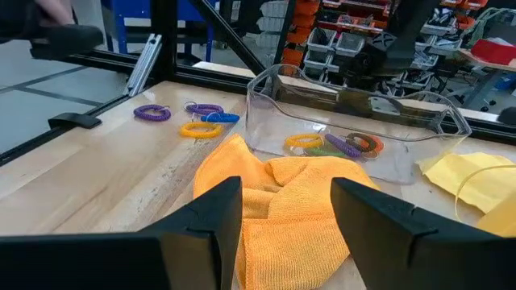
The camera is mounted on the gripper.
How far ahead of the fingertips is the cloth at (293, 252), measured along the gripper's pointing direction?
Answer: 8.7 cm
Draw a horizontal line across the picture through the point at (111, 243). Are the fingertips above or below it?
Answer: Above
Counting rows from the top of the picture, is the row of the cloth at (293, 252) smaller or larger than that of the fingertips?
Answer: Larger
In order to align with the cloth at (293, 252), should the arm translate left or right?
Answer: Right
